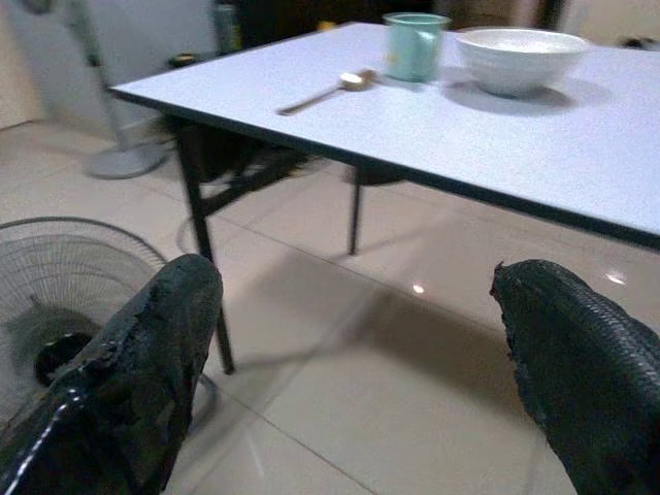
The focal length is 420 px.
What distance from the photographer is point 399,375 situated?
98.2cm

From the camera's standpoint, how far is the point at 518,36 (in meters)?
0.568

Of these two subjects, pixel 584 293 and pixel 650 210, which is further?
pixel 650 210

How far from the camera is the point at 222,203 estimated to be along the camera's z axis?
0.726m

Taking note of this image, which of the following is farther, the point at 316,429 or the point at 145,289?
the point at 316,429

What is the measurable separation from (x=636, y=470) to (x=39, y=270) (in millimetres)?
800

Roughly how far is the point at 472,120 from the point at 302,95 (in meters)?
0.209

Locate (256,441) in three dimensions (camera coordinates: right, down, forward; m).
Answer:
(-0.152, 0.413, 0.883)

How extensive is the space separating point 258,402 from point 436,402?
1.308ft

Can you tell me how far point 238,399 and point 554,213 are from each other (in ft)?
2.709

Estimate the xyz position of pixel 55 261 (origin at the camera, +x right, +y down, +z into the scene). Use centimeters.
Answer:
(-44.6, 2.7, 68.5)

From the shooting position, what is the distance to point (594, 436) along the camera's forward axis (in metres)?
0.067

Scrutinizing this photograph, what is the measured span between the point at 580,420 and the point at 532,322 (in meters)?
0.020

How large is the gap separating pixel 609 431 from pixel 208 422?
0.971m

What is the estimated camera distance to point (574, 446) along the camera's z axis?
2.83 inches

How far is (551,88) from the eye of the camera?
53.6 cm

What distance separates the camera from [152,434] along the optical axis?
0.067 metres

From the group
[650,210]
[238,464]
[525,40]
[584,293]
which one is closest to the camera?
[584,293]

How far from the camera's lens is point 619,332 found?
0.215 feet

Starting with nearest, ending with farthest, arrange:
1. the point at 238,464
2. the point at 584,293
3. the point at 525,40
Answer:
the point at 584,293, the point at 525,40, the point at 238,464

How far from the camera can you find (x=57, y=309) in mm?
692

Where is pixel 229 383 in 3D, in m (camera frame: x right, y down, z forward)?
(-0.232, 0.323, 0.983)

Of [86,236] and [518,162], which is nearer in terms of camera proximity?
[518,162]
